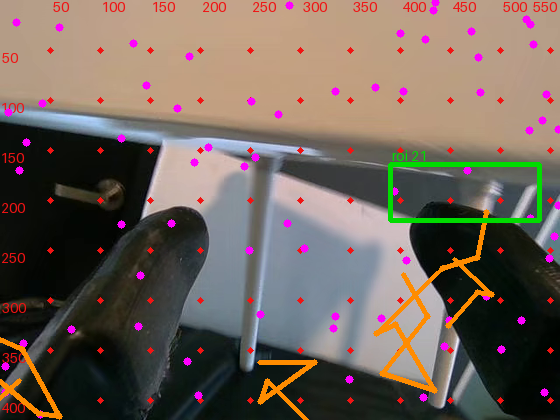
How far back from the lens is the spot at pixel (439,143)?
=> roughly 0.07 meters
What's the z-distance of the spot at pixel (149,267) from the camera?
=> roughly 0.07 meters
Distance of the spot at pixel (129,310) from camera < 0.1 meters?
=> yes
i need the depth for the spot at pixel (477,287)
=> roughly 0.07 meters
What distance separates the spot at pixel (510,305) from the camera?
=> roughly 0.06 meters
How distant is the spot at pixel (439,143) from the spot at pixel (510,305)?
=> roughly 0.03 meters
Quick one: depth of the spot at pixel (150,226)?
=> roughly 0.08 meters
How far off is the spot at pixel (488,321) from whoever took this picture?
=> roughly 0.07 meters
